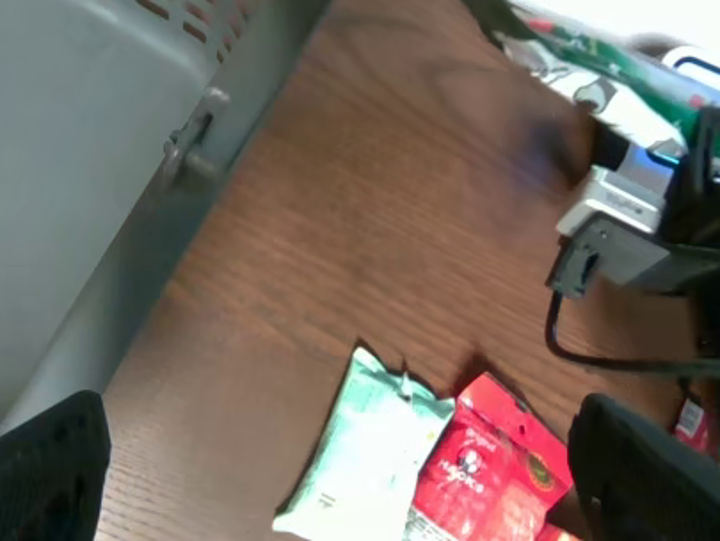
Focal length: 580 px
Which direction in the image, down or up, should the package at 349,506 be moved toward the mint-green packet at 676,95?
up
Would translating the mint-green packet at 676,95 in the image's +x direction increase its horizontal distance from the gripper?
yes
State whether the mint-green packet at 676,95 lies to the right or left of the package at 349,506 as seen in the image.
right
